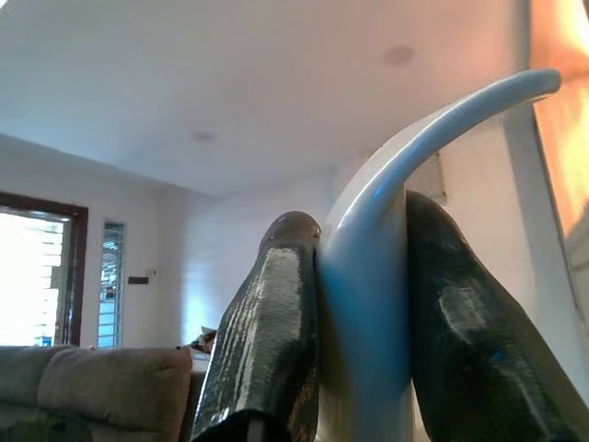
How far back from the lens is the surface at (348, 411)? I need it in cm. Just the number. 7.5
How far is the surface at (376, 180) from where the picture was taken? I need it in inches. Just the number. 2.8
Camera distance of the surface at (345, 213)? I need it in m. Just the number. 0.071
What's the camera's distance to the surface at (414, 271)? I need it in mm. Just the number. 68
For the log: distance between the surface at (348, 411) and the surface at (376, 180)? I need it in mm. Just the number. 47
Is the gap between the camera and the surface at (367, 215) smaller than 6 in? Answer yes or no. Yes
